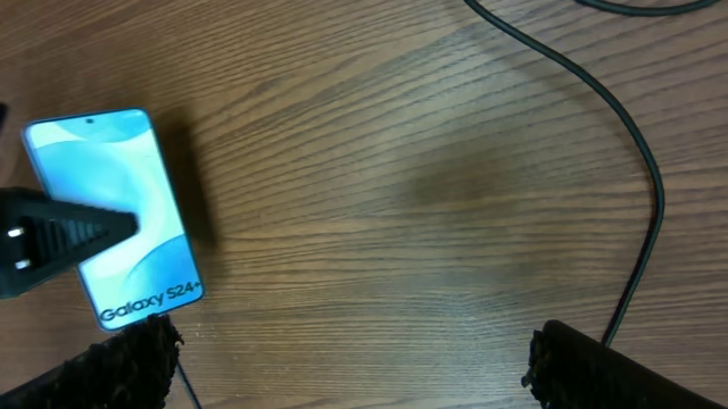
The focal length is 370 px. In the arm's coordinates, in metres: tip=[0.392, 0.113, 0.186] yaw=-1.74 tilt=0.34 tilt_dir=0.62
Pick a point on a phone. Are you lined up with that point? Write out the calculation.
Phone: pixel (94, 153)
Spot straight below the gripper: (424, 202)
Gap right in the image ≈ -0.233 m
Gap up in the image ≈ 0.036 m
Image right, in the arm's axes = (cos(yaw), sin(yaw)) = (cos(-1.74), sin(-1.74)) = (-0.168, -0.986)
Image up, in the arm's axes = (-sin(yaw), cos(yaw)) = (0.986, -0.168)
Move = gap right × image right + gap up × image up = -0.233 × (-0.168, -0.986) + 0.036 × (0.986, -0.168) = (0.075, 0.224) m
Target = tip + move = (0.392, 0.113) + (0.075, 0.224) = (0.467, 0.337) m
Distance to move = √(0.075² + 0.224²) = 0.236 m
Lined up (within 0.02 m)? 0.236 ≥ 0.02, so no
